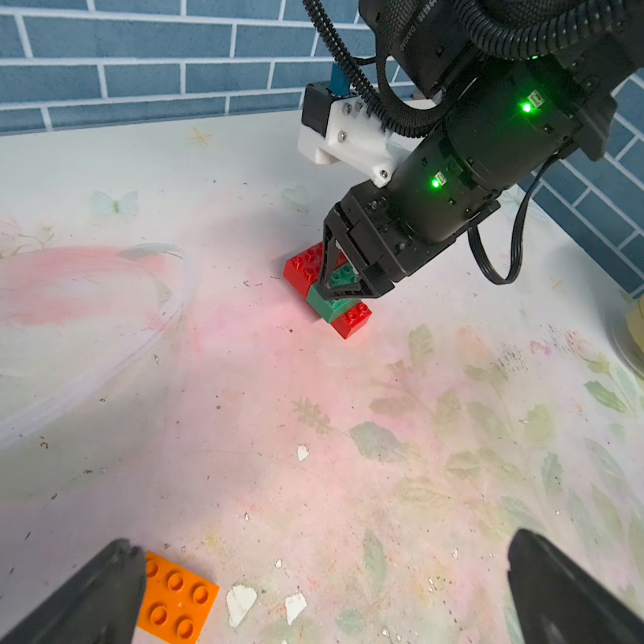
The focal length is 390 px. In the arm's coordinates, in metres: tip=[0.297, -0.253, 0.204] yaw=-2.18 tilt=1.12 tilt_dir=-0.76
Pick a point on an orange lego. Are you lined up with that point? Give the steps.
Orange lego: at (181, 596)
Where the gripper would land if it went straight down: (235, 591)
Error right in the image ≈ -0.032 m
Error up in the image ≈ -0.003 m
Image right, in the arm's axes = (cos(yaw), sin(yaw)) = (cos(-2.18), sin(-2.18)) = (-0.572, -0.820)
Image up, in the arm's axes = (-sin(yaw), cos(yaw)) = (0.820, -0.572)
Move = error right · image right + error up · image up = -0.032 · (-0.572, -0.820) + (-0.003) · (0.820, -0.572) = (0.016, 0.028) m
Goal = tip + move = (0.297, -0.253) + (0.016, 0.028) = (0.313, -0.225) m
Distance to move = √(0.016² + 0.028²) = 0.032 m
Lined up (within 0.02 m)? 0.032 ≥ 0.02, so no
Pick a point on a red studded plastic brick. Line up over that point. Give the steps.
Red studded plastic brick: at (355, 317)
Where the gripper would land if it went straight down: (235, 591)
Error right in the image ≈ 0.079 m
Error up in the image ≈ 0.196 m
Image right, in the arm's axes = (cos(yaw), sin(yaw)) = (cos(-2.18), sin(-2.18)) = (-0.572, -0.820)
Image up, in the arm's axes = (-sin(yaw), cos(yaw)) = (0.820, -0.572)
Move = error right · image right + error up · image up = 0.079 · (-0.572, -0.820) + 0.196 · (0.820, -0.572) = (0.116, -0.177) m
Goal = tip + move = (0.297, -0.253) + (0.116, -0.177) = (0.413, -0.430) m
Distance to move = √(0.116² + (-0.177)²) = 0.212 m
Lined up to begin with (within 0.02 m)? 0.212 ≥ 0.02, so no
